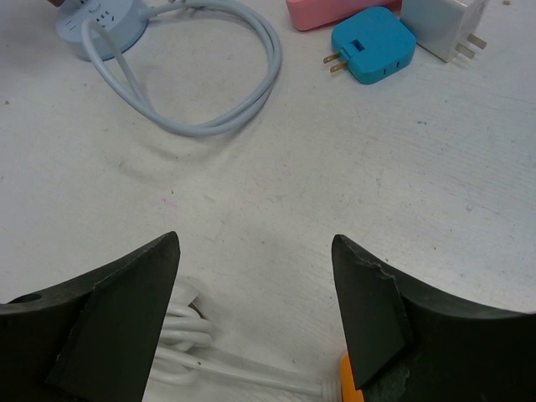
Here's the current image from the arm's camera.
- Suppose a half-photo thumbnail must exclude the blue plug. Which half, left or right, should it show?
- left
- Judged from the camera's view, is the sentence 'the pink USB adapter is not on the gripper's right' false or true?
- false
